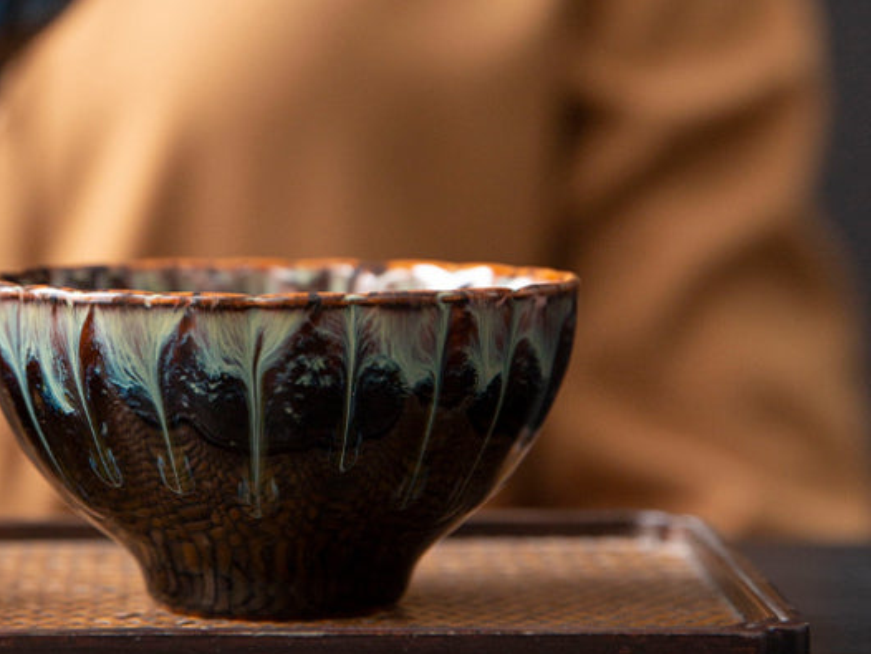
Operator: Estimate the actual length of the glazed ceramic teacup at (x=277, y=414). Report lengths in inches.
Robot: About 3.3 inches
